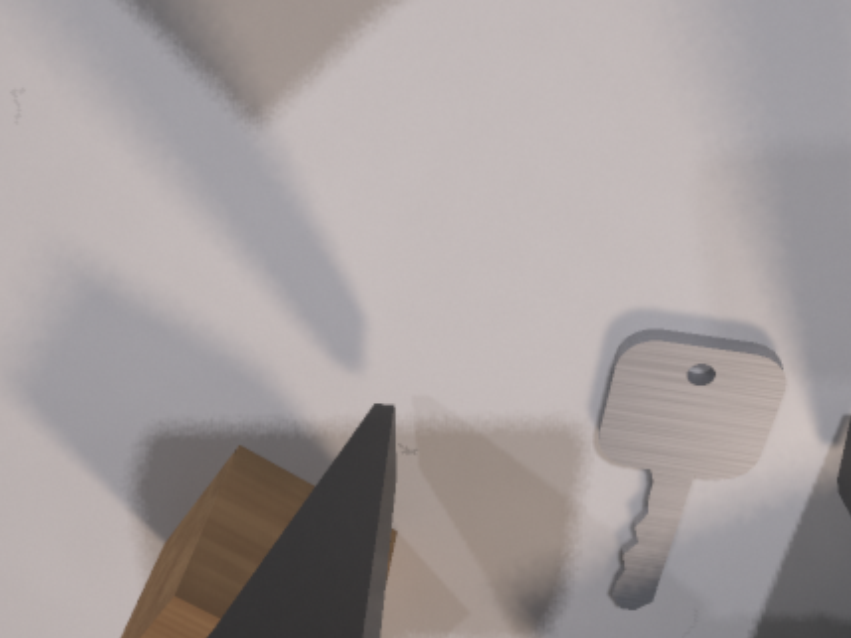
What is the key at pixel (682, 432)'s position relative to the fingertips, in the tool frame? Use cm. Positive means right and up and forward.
+1.0, +0.1, +0.2
